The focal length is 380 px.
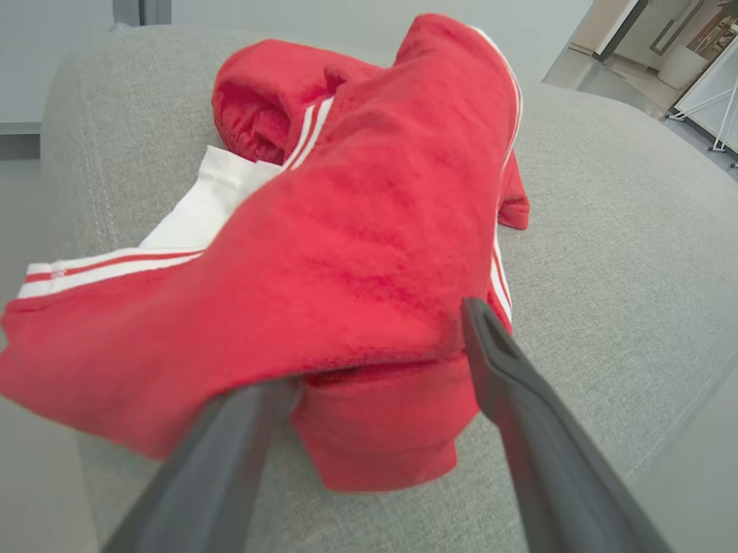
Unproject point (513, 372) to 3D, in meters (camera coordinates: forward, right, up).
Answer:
(0.078, 0.030, -0.020)

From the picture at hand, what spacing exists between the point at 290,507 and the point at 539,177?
33.0 centimetres

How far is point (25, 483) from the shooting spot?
36.3cm

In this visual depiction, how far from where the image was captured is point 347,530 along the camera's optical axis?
0.462 ft

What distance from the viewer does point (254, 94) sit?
19.6cm

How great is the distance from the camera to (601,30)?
3380mm

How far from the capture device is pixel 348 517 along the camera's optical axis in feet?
0.469

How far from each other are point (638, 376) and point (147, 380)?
0.287m

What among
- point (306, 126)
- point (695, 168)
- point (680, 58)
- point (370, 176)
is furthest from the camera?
point (680, 58)

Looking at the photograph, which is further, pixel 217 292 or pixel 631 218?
pixel 631 218

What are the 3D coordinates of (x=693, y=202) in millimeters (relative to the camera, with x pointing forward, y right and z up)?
(480, 425, 97)

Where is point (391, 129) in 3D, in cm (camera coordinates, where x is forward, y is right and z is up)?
(11.8, 0.7, 4.6)

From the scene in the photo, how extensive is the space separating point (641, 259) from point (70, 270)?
400 millimetres

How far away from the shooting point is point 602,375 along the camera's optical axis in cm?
23.3

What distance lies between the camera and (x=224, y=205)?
0.205m

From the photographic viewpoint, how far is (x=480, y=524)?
0.527ft

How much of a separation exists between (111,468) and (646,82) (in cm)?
497.2

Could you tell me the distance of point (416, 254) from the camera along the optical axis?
108mm

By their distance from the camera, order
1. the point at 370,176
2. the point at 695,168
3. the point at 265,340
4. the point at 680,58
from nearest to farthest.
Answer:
the point at 265,340 < the point at 370,176 < the point at 695,168 < the point at 680,58

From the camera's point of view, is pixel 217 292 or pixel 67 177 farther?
pixel 67 177

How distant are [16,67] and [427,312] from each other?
70.9 cm

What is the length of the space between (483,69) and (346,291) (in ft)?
0.380

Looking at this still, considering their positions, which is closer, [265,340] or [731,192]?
[265,340]
